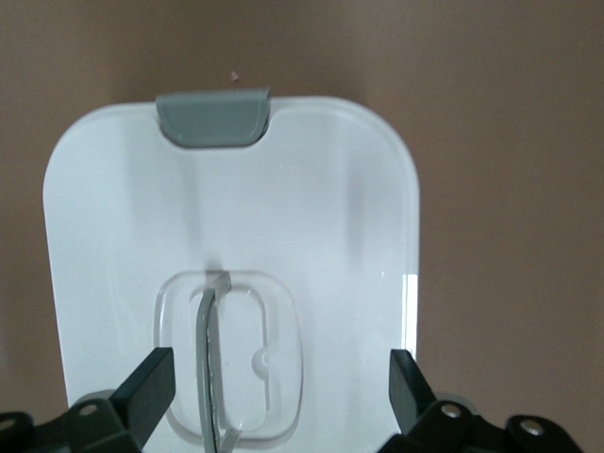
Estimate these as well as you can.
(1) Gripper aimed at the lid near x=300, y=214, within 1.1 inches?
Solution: no
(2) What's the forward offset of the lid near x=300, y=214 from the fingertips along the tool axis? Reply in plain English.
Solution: The remaining forward travel before the fingers are even with the lid near x=300, y=214 is 6 centimeters.
